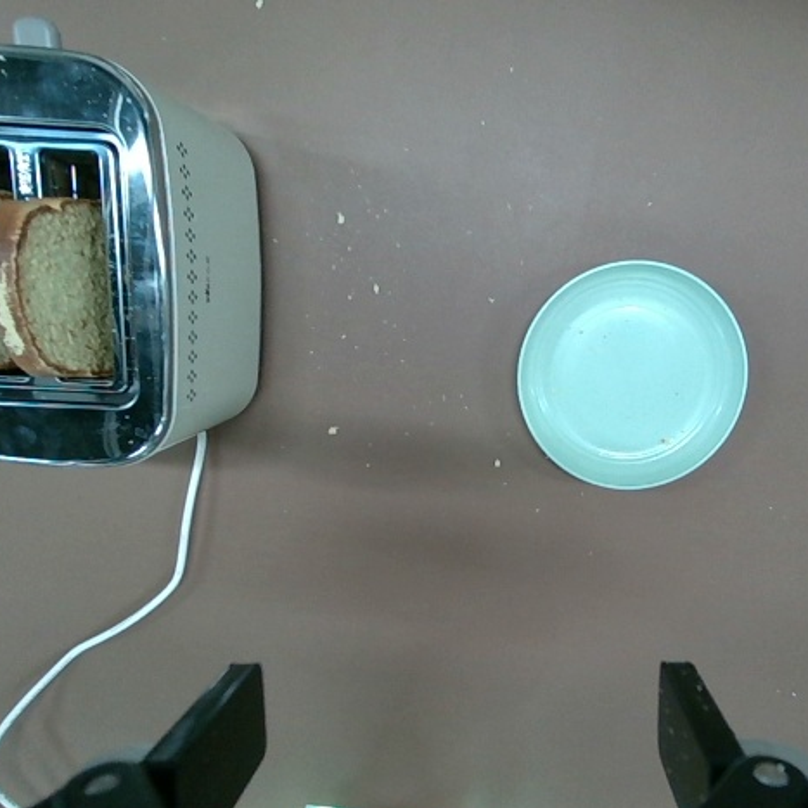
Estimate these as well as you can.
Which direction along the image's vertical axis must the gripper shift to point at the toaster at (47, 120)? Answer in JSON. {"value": "up"}
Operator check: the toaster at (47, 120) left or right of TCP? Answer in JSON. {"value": "left"}
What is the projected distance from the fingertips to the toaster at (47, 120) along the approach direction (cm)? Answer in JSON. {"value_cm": 23.7}
